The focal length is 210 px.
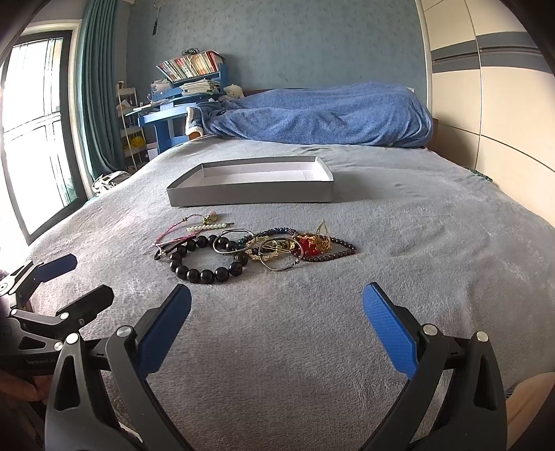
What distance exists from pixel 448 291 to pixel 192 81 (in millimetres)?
2092

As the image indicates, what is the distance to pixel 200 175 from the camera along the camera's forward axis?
0.494 meters

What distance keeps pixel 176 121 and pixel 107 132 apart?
2.479 feet

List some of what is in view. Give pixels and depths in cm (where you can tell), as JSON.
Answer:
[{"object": "empty grey box", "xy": [249, 193], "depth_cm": 34.1}, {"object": "window", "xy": [31, 121]}, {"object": "pink cord bracelet", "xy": [173, 232]}, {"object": "black bead bracelet", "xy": [205, 269]}, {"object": "rumpled blue blanket", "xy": [319, 114], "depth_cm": 99.7}, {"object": "pearl pin", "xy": [208, 227], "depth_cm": 28.8}]

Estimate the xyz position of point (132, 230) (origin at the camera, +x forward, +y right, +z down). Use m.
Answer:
(0.299, -0.237, 0.005)

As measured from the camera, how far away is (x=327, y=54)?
4.513 feet

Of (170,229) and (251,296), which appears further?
(170,229)

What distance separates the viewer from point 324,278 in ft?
0.635

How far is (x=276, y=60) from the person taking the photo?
1468mm

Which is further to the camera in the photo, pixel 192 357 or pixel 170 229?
pixel 170 229

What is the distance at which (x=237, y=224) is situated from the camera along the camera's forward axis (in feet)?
0.976

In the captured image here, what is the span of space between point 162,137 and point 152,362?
224.0 centimetres

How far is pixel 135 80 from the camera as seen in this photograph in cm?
155.7

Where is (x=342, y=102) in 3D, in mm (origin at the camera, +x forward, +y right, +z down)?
(1018, 383, -710)

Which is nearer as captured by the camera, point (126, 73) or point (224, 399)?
point (224, 399)

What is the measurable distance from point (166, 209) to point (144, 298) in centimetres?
23.3

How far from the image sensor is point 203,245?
0.251 meters

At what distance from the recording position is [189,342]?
0.441 feet
